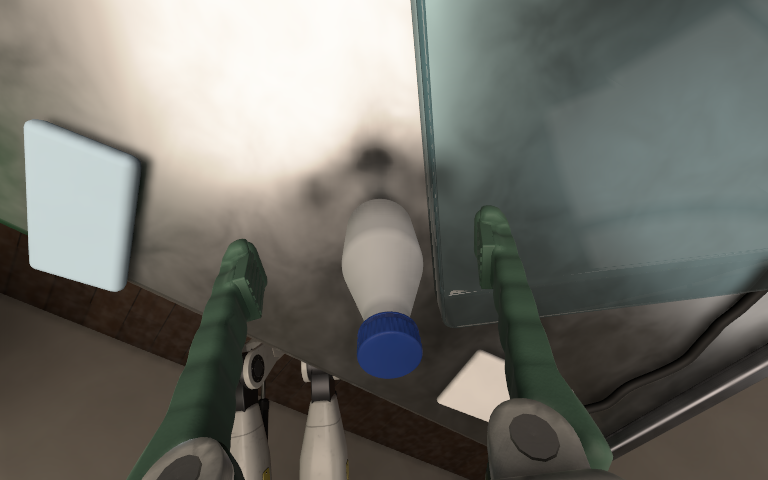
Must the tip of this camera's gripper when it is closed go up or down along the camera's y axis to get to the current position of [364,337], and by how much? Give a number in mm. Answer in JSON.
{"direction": "down", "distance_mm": 39}

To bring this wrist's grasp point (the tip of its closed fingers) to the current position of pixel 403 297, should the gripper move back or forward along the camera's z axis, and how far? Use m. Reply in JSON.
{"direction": "back", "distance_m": 0.021}

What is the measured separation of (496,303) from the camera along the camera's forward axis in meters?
0.124

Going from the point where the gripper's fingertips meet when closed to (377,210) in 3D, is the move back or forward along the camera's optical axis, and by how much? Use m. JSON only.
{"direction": "forward", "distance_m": 0.042}

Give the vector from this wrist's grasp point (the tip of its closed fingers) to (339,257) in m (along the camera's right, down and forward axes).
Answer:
(-0.031, 0.012, 0.092)

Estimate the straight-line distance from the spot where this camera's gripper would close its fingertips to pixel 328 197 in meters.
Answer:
0.085

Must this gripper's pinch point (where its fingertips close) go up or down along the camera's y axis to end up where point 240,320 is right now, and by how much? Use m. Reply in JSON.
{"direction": "down", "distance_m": 0.032}

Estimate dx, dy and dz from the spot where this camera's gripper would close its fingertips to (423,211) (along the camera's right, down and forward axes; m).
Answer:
(0.044, -0.028, 0.076)

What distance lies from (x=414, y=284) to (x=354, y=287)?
3.5 centimetres

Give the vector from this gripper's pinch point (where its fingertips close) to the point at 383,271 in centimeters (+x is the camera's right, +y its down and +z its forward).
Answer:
(1.0, 1.4, -1.3)

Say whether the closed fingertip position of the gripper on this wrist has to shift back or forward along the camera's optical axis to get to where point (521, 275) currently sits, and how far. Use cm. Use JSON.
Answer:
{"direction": "back", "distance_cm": 6.1}

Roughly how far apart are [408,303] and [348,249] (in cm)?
5.6

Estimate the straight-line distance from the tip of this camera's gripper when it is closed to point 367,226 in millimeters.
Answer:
24

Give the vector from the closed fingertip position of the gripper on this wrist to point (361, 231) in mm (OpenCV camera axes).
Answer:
(-5, -9, 17)

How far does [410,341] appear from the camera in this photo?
129 millimetres

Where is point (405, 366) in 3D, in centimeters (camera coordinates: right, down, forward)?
(1.0, 5.8, 13.6)

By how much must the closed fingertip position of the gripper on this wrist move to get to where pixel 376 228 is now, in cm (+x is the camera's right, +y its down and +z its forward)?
(0.5, -1.1, 1.4)

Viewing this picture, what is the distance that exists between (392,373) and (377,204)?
12.9 cm

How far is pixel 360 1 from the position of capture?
186 millimetres

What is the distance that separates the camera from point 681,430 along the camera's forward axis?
4.981ft
